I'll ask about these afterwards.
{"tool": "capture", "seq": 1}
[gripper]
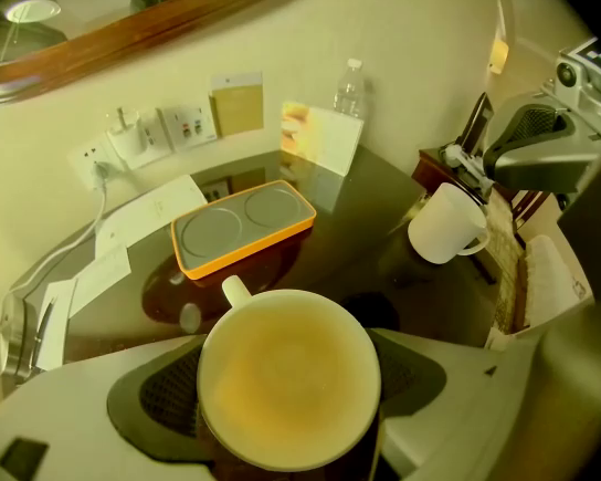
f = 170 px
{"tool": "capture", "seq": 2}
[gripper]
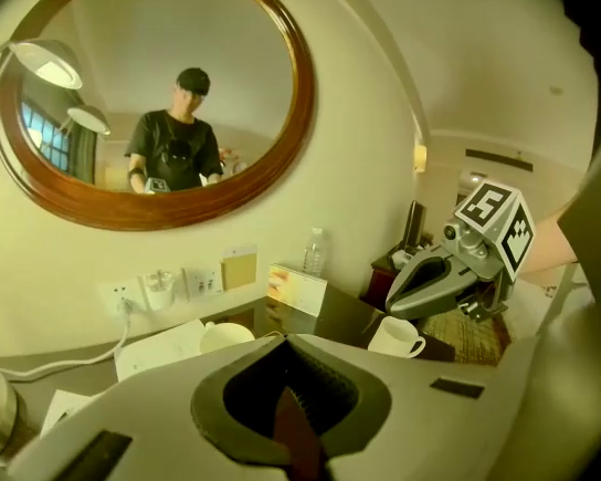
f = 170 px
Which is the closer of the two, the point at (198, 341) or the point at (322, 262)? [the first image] Of the point at (198, 341) and the point at (322, 262), nearest the camera position is the point at (198, 341).
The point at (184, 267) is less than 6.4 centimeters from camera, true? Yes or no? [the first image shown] no
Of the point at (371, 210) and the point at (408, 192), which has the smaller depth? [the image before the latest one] When the point at (371, 210) and the point at (408, 192) are compared by distance to the camera, the closer is the point at (371, 210).
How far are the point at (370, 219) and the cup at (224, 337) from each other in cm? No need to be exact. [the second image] The point at (370, 219) and the cup at (224, 337) are 101 centimeters apart.
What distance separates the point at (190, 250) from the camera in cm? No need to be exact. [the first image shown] In camera coordinates, the point at (190, 250) has a depth of 17 centimeters.
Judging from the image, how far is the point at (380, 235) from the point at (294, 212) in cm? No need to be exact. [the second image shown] The segment joining the point at (380, 235) and the point at (294, 212) has a length of 94 centimeters.
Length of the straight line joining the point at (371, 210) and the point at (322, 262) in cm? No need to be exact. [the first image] The point at (322, 262) lies at a distance from the point at (371, 210) of about 14 centimeters.
